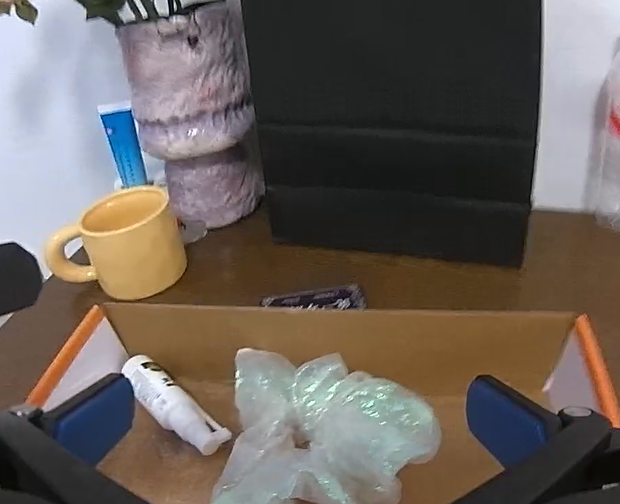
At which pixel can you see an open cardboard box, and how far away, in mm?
[344, 326], 320 mm

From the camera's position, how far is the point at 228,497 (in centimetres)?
24.4

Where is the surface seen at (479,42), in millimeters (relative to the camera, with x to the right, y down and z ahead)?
(131, -161, 355)

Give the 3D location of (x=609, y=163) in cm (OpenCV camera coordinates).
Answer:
(30.5, -9.1, 45.2)

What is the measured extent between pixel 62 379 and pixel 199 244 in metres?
0.270

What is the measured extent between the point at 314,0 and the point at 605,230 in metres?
0.376

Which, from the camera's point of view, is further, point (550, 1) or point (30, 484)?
point (550, 1)

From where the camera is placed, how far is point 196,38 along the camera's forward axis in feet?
1.458

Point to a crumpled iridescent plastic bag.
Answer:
[330,422]

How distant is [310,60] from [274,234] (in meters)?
0.187

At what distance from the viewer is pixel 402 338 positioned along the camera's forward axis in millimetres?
318

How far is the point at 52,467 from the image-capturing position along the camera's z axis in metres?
0.066

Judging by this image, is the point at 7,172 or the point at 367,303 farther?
the point at 7,172

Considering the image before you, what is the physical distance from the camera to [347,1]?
0.376 m

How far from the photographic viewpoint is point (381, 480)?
0.811 feet

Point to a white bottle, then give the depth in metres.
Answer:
(172, 405), 0.320 metres

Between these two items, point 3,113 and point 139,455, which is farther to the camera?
point 3,113

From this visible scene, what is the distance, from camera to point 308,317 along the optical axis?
0.321 metres

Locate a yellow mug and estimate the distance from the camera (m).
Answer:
(128, 244), 0.444 m

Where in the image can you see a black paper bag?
(392,79)

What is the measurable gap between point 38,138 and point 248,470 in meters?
0.690

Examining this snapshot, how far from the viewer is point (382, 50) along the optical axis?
38.8 centimetres
